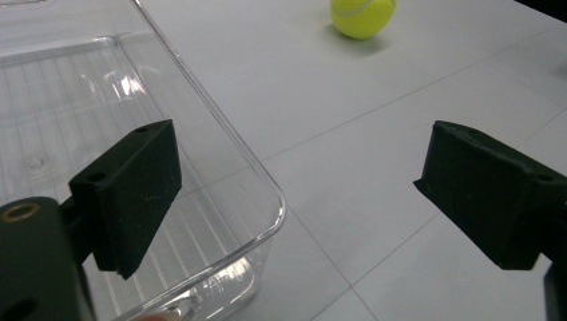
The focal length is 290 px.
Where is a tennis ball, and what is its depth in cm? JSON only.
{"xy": [361, 16], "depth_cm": 28.0}
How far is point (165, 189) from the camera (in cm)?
8.9
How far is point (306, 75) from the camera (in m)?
0.258
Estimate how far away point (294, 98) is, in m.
0.236
